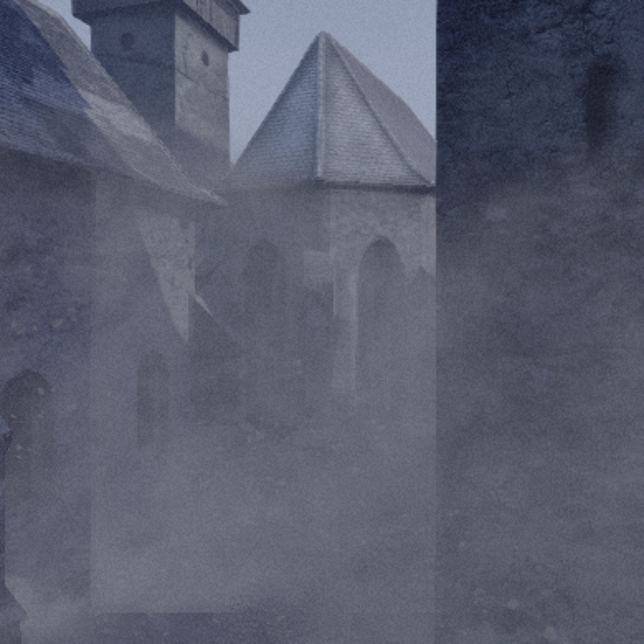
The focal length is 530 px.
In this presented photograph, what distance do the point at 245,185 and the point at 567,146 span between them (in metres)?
8.62

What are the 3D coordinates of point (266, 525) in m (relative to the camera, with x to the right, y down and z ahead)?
(-1.20, 4.50, 12.32)

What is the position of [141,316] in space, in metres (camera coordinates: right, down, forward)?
(-3.41, -0.16, 10.22)

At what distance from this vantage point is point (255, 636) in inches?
321

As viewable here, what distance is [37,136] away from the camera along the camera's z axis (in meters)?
7.79

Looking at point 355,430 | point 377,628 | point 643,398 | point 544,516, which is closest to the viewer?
point 643,398

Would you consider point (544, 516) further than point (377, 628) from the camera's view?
No

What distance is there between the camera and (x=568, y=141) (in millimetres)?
4396

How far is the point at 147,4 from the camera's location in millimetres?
15318

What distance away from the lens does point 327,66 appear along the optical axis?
13260 mm

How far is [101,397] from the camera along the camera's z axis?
368 inches

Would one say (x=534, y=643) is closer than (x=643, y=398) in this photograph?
No

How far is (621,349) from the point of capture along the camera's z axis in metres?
4.38

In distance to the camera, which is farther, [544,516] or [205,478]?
[205,478]

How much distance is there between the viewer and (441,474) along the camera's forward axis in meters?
4.94

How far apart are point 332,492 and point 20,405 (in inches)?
225

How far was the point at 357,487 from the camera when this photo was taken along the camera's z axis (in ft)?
39.5

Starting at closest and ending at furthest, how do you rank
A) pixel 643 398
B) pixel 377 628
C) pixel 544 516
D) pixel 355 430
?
1. pixel 643 398
2. pixel 544 516
3. pixel 377 628
4. pixel 355 430

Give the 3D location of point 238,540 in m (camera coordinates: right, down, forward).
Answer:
(-1.73, 4.57, 11.73)

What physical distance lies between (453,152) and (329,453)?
7195 millimetres

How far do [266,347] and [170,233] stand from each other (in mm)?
3490

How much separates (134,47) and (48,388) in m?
12.3

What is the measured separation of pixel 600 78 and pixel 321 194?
24.3ft
